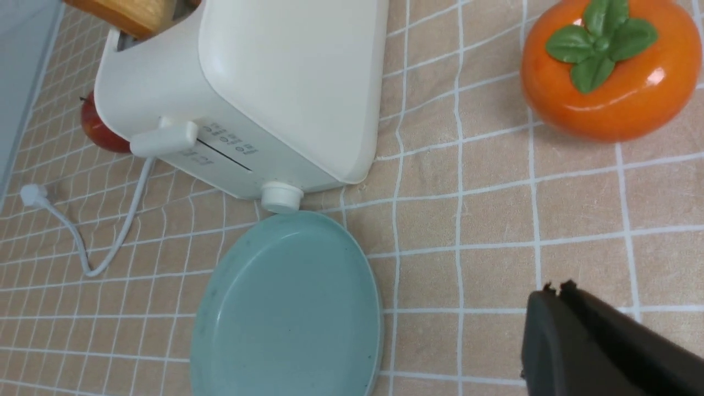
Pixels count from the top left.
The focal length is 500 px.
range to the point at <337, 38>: 33 centimetres
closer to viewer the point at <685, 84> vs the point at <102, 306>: the point at <685, 84>
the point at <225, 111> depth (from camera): 27 centimetres
